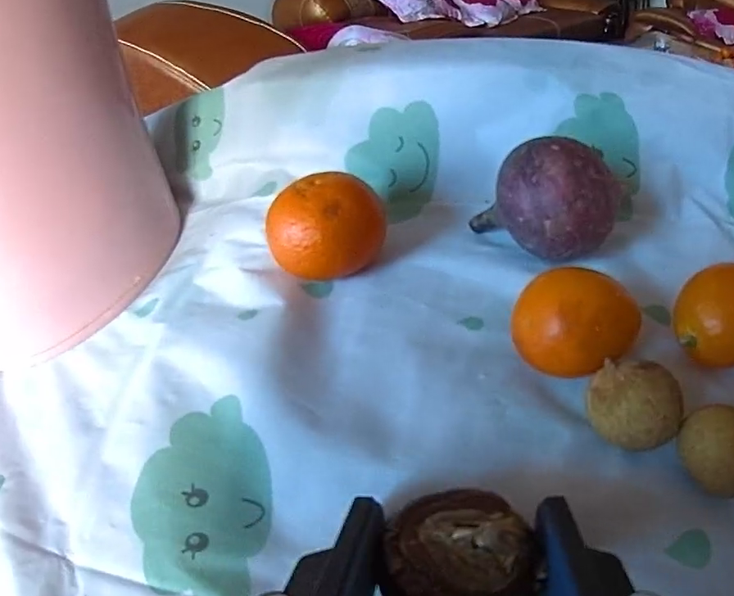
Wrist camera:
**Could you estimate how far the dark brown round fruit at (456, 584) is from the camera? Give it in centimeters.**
roughly 8.5 cm

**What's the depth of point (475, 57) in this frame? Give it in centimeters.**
roughly 22.8 cm

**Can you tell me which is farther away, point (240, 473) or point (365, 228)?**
point (365, 228)

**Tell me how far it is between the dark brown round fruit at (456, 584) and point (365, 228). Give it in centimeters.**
roughly 13.0 cm

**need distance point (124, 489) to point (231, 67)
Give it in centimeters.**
roughly 97.3 cm

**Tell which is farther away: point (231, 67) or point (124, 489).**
point (231, 67)

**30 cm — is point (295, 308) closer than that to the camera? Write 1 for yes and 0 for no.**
1

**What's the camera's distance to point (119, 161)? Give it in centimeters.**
roughly 20.1 cm

